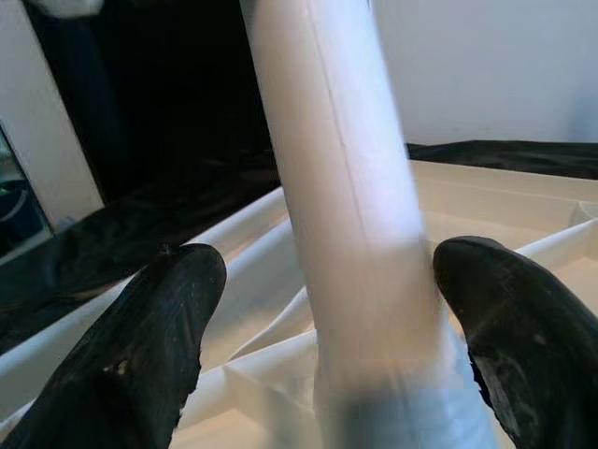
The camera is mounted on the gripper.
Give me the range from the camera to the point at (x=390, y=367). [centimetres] That's 9.1 centimetres.
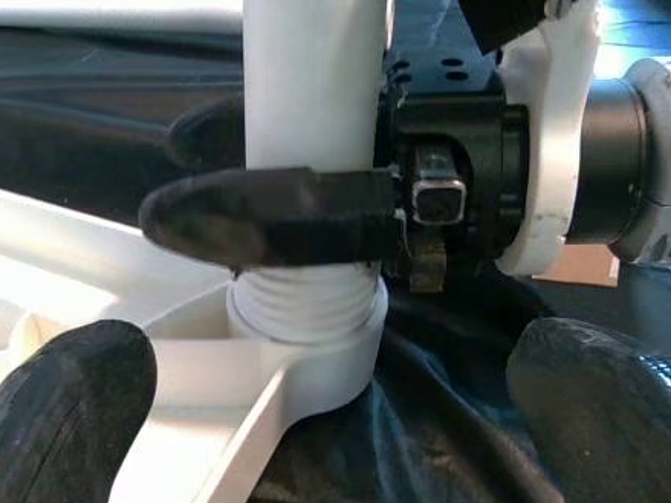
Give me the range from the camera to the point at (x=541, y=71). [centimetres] That's 15.2 centimetres.
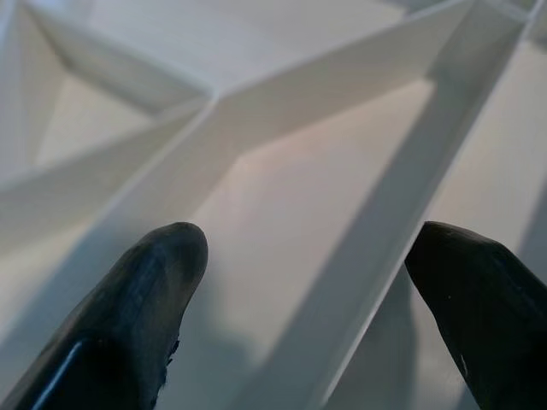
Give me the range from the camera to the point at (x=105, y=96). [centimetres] That's 14.3 centimetres.
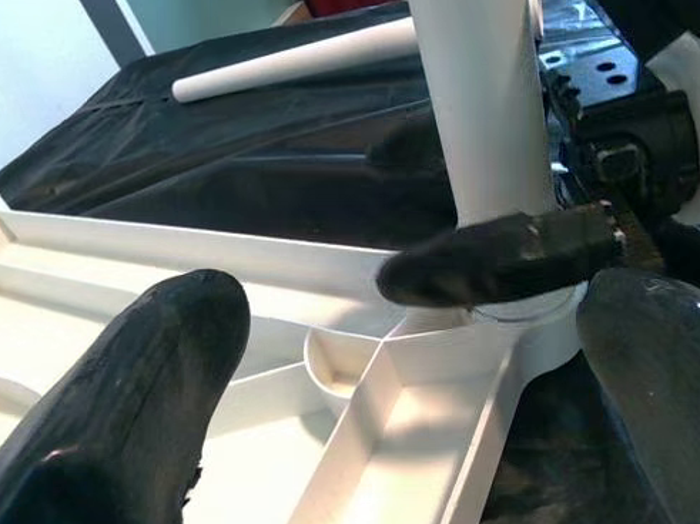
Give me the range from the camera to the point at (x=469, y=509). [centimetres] That's 16.7 centimetres.
